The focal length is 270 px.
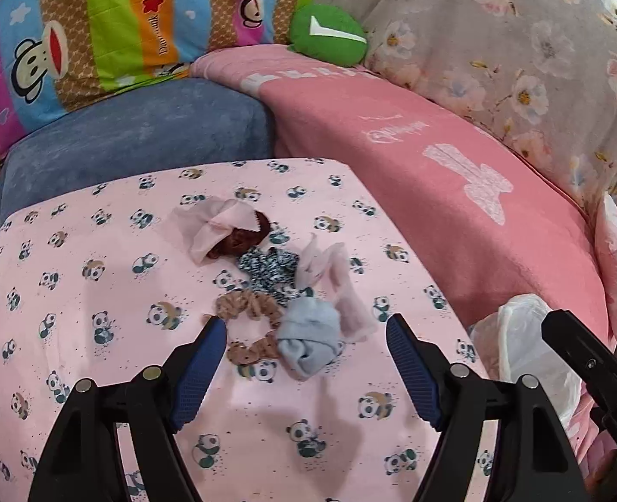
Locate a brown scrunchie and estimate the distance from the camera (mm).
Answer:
[249, 311], 233 mm

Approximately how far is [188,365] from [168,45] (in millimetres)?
892

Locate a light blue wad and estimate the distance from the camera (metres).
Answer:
(309, 340), 0.197 metres

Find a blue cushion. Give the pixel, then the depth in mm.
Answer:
(136,139), 416 mm

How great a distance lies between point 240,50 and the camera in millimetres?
714

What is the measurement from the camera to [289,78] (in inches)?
23.83

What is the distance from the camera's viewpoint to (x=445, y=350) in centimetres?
25.5

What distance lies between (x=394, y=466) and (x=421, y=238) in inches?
15.07

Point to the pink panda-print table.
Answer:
[86, 355]

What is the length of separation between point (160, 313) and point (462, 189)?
480mm

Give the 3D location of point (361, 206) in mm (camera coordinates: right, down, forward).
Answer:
(78, -65, 382)

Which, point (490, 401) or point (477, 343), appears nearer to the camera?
point (490, 401)

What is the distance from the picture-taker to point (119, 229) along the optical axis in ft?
0.87

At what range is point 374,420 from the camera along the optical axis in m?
0.20

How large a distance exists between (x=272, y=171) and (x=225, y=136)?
0.26 metres

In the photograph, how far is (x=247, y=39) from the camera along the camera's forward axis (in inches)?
28.85

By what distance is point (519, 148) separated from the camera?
700mm

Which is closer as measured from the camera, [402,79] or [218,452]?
[218,452]

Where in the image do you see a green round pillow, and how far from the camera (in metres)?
(327, 29), 0.803 metres

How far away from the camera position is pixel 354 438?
0.608 feet

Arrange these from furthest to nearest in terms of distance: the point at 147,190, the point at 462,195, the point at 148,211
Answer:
1. the point at 462,195
2. the point at 147,190
3. the point at 148,211

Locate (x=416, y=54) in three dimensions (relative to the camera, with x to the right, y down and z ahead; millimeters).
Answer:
(423, -767, 768)

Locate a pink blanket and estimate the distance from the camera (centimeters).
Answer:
[452,182], 41.1 centimeters
